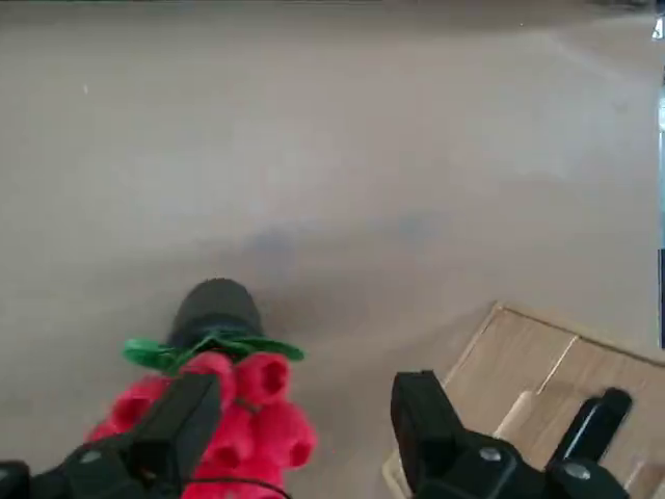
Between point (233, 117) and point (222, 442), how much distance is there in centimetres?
41.4

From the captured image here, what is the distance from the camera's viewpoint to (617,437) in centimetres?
39.4

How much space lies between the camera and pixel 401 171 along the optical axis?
0.58m

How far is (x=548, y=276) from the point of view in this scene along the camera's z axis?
2.209 feet

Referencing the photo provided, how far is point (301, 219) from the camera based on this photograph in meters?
0.56

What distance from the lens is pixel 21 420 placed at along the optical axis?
0.49 meters

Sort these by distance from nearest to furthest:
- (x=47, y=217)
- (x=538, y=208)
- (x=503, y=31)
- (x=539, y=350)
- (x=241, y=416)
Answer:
(x=241, y=416)
(x=47, y=217)
(x=539, y=350)
(x=503, y=31)
(x=538, y=208)

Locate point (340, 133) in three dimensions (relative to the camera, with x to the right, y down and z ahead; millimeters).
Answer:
(6, -166, 555)

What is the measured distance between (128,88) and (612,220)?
778 millimetres

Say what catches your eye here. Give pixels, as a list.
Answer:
- tulip [224, 410]

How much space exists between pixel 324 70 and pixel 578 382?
1.642 feet

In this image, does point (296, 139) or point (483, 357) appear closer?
point (296, 139)

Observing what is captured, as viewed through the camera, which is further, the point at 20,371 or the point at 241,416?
the point at 20,371

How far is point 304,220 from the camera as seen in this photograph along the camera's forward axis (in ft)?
1.82

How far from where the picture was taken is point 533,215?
652 millimetres

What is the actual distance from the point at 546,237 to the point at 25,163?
74.2 cm

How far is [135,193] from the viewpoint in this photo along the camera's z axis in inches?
19.59

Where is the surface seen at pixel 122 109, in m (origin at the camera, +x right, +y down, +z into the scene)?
(-0.259, -0.175, 0.483)
